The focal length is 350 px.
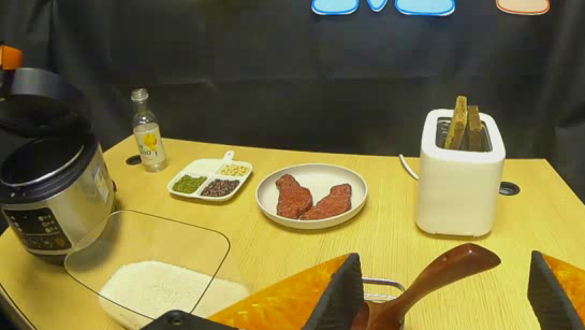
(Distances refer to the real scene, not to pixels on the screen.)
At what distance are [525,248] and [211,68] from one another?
87.3cm

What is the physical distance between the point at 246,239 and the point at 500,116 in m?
0.74

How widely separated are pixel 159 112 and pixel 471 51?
36.66 inches

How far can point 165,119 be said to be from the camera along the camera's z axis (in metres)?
1.02

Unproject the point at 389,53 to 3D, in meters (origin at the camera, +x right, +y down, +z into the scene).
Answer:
(0.231, -0.317, 0.799)

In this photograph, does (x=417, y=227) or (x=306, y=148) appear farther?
(x=306, y=148)

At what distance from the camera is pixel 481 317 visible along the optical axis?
0.33 metres

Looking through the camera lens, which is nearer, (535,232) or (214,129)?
(535,232)

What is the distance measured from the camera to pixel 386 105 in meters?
0.86

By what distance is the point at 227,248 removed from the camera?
0.54m

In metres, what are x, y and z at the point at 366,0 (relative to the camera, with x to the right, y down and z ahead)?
(0.154, -0.457, 0.754)

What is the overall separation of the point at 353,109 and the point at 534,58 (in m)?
0.52

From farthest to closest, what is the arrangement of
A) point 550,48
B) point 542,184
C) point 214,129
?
point 214,129
point 550,48
point 542,184

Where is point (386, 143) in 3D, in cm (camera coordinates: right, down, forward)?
(25.7, -6.6, 91.1)

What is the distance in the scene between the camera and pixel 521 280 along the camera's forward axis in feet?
1.17

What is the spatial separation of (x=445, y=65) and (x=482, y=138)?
0.40 m

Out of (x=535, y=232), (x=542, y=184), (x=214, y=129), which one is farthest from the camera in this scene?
(x=214, y=129)

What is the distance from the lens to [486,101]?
79.5 cm

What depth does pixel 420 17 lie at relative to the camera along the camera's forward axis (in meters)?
0.74

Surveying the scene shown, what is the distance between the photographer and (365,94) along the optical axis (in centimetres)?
86.1

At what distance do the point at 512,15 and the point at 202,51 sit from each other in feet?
2.80

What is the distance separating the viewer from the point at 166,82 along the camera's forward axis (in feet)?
3.14
